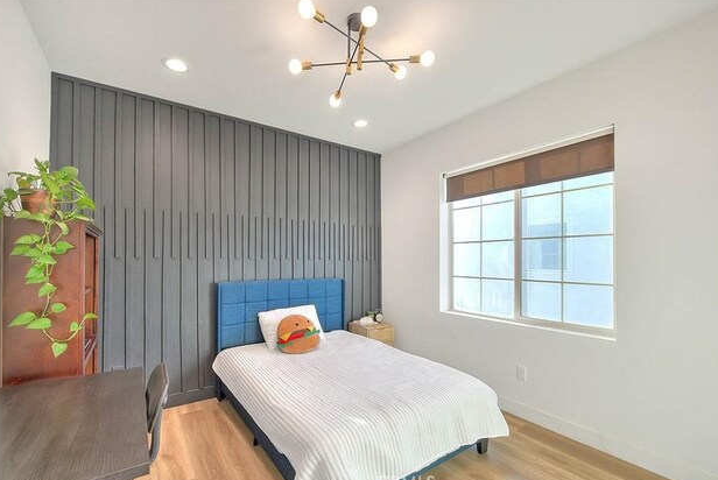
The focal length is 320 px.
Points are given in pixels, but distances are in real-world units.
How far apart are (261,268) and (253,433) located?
1.52m

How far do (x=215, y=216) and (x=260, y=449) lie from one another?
199cm

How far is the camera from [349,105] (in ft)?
9.52

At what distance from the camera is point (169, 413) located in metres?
2.68

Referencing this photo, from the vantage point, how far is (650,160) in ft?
6.72

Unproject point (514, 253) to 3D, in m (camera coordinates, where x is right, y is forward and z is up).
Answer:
(1.39, 2.87, -0.12)

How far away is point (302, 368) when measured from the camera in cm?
241

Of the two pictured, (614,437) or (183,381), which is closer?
(614,437)

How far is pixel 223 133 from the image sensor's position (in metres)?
3.08

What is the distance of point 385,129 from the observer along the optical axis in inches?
136

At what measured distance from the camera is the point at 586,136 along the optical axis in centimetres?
237

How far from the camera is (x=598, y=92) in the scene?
2.27 metres

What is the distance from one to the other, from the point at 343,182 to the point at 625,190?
2691 mm

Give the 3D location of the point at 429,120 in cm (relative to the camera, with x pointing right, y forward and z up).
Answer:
(70, 322, 120)

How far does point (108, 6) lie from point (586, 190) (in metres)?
3.30

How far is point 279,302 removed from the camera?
3285 mm

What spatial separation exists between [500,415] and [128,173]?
3388 mm

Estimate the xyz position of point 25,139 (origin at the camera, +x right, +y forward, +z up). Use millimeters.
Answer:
(-1919, 1822, 579)

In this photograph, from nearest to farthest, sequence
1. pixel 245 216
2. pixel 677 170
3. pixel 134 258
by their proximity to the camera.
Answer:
pixel 677 170, pixel 134 258, pixel 245 216

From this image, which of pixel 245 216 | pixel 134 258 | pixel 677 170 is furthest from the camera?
pixel 245 216

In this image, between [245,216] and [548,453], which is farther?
[245,216]

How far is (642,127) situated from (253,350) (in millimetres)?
3337

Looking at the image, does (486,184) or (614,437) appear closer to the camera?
(614,437)
